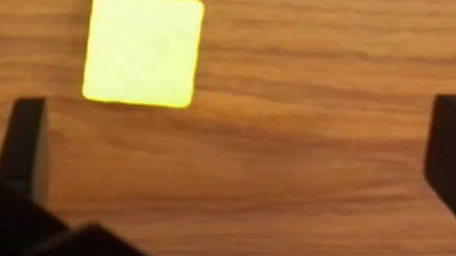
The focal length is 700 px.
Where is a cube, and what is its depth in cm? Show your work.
Pixel: (143, 49)
Endpoints: (86, 42), (198, 53)
Size in pixels = sqrt((198 - 86)**2 + (53 - 42)**2) = 113 px
True size ~ 3.2 cm
Depth = focal length * true size / size in pixels = 700 * 3.2 / 113 = 19.8 cm
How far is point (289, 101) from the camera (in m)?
0.237
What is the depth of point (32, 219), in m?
0.108
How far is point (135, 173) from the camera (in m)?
0.242
